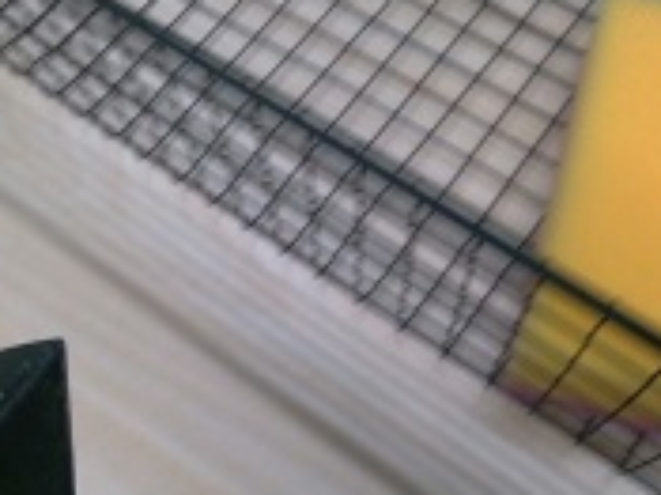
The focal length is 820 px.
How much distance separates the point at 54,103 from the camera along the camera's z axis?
0.845 ft

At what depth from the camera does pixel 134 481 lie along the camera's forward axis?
20.8 cm

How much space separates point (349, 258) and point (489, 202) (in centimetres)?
4.3

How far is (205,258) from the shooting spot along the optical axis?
23.5 cm

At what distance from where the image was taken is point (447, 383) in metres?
0.22

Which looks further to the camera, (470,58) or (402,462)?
(470,58)

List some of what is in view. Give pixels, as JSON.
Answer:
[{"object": "black wire mesh basket", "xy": [300, 115]}]

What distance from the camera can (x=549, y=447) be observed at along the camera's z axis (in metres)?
0.21

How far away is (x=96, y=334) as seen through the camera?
226 mm

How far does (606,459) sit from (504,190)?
3.13 inches

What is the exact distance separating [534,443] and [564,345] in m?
0.04

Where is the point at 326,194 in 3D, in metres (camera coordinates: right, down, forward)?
(-0.001, -0.015, 0.241)

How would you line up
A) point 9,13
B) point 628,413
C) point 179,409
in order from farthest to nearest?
point 9,13, point 179,409, point 628,413

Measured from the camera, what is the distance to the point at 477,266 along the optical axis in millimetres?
232

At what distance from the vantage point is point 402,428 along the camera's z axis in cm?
21.2

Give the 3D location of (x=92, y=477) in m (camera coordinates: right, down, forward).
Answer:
(-0.062, 0.060, 0.209)

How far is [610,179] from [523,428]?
66 mm

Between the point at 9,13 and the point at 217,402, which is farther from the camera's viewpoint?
the point at 9,13
